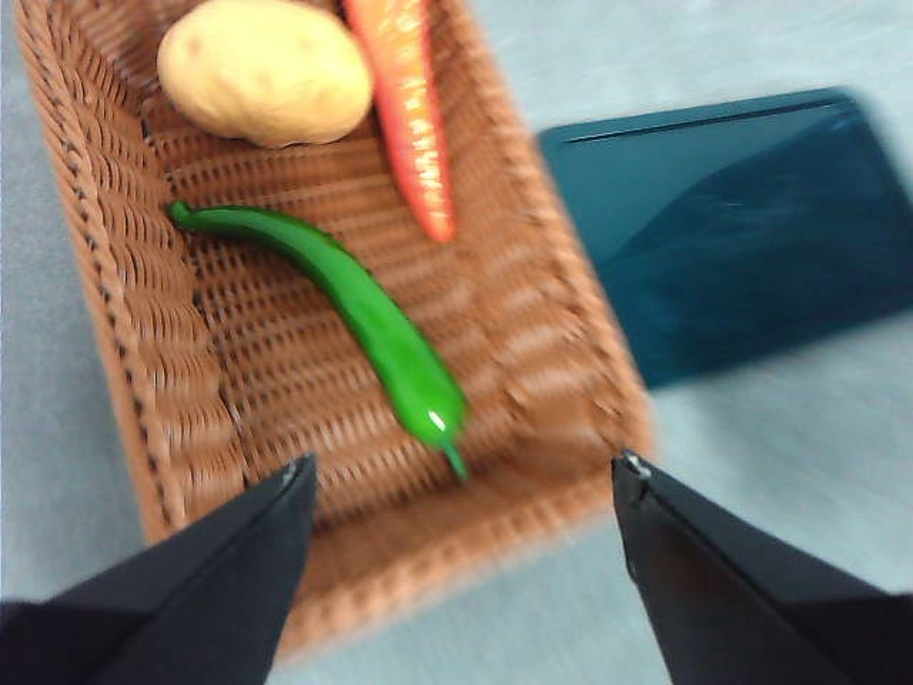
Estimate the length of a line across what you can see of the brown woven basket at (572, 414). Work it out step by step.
Physical size ≈ 20.0 cm
Opposite edges: (97, 341), (567, 221)
Apparent size = √((567 − 97)² + (341 − 221)²) = 485 px
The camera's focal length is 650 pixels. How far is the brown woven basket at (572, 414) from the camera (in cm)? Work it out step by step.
Depth = focal length × physical size / apparent size = 650 × 20.0 / 485 = 26.8 cm
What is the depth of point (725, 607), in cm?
8.8
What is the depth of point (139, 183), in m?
0.281
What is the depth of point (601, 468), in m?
0.269
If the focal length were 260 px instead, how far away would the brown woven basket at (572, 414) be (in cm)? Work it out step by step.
Depth = focal length × physical size / apparent size = 260 × 20.0 / 485 = 10.7 cm
